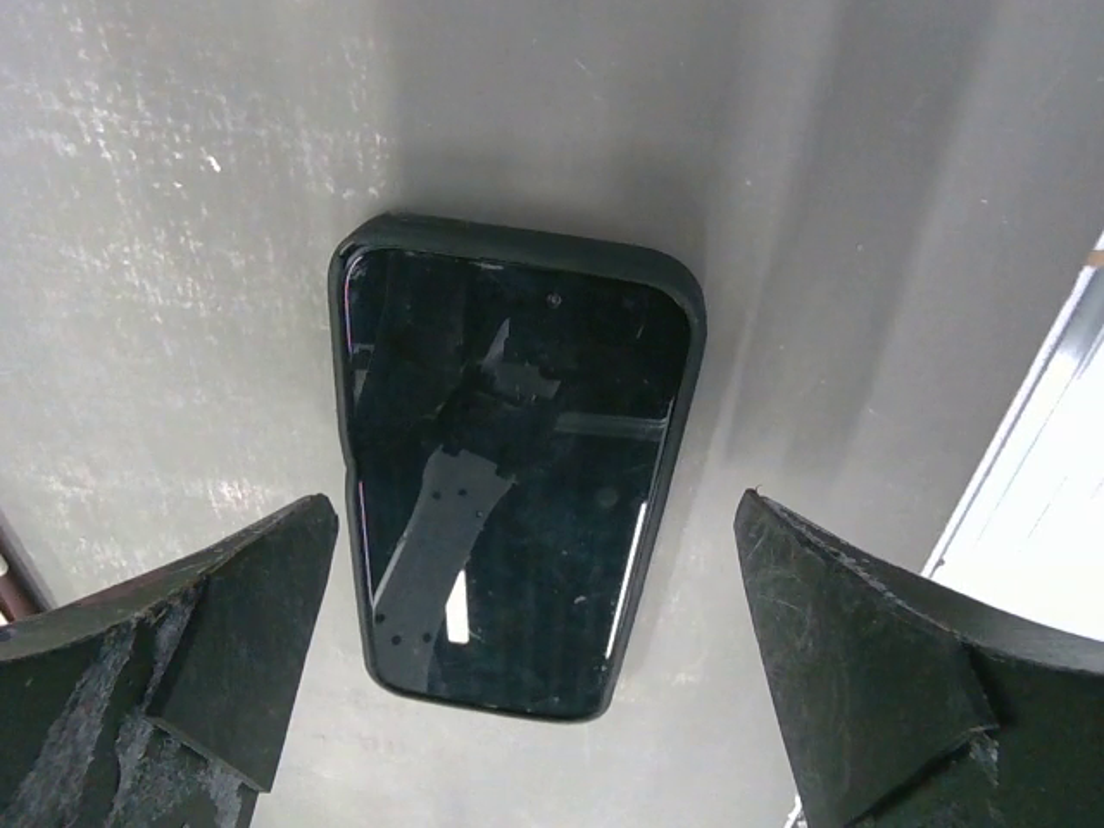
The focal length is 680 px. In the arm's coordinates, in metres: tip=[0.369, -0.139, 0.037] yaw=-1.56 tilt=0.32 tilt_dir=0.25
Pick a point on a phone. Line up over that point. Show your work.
Phone: pixel (509, 518)
Spot straight below the gripper: (538, 489)
Offset right in the image ≈ -0.007 m
Offset up in the image ≈ -0.010 m
Image right, in the arm's axes = (cos(yaw), sin(yaw)) = (cos(-1.56), sin(-1.56)) = (0.011, -1.000)
Image up, in the arm's axes = (-sin(yaw), cos(yaw)) = (1.000, 0.011)
Move = offset right × image right + offset up × image up = -0.007 × (0.011, -1.000) + (-0.010) × (1.000, 0.011) = (-0.010, 0.007) m
Goal = tip + move = (0.369, -0.139) + (-0.010, 0.007) = (0.359, -0.132) m
Distance to move = √((-0.010)² + 0.007²) = 0.012 m
Lined up already (within 0.02 m)? 0.012 < 0.02, so yes
